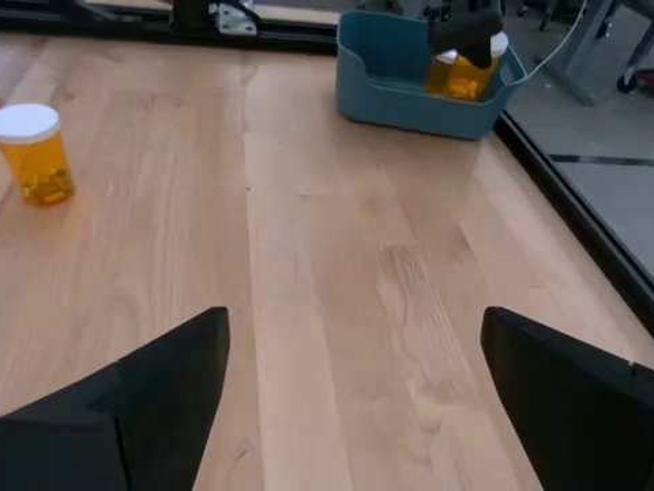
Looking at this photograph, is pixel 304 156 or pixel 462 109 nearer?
pixel 304 156

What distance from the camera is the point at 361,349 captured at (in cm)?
29.2

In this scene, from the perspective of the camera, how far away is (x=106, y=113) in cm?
43.7

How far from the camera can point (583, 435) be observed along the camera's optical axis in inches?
2.89

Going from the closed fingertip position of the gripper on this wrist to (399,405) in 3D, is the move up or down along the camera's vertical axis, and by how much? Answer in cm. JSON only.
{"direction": "down", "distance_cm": 7.8}

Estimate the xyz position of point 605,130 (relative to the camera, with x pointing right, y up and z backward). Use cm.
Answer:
(158.1, 65.4, -253.9)

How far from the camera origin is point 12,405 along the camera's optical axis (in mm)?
231

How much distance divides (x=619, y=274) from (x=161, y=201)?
38.5 centimetres

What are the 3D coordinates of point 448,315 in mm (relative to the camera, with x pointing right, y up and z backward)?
(89, -51, -324)

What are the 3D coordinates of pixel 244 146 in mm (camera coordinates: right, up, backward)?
(-82, 98, -434)

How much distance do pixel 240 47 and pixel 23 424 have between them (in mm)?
623

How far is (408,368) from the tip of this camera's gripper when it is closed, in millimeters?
193

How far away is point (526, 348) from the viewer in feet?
0.291

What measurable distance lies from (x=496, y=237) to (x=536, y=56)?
328.4cm

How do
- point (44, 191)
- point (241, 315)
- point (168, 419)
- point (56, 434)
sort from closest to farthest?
point (56, 434) < point (168, 419) < point (241, 315) < point (44, 191)

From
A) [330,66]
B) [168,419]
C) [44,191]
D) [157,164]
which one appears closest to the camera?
[168,419]

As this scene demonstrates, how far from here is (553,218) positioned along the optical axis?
428 mm

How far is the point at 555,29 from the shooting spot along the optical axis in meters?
3.594

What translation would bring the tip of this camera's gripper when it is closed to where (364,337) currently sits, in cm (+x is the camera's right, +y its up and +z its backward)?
(1.8, -4.3, -18.9)

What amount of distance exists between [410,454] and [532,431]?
180mm

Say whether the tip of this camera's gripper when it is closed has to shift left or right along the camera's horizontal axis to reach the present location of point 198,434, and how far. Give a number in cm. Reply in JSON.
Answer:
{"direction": "left", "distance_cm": 3.2}

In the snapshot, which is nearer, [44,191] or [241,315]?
[241,315]

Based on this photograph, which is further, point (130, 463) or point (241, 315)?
point (241, 315)

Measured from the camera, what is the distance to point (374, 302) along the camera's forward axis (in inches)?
12.68

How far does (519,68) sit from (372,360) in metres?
0.370

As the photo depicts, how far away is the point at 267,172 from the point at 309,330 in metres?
0.175

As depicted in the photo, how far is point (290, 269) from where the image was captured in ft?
1.084
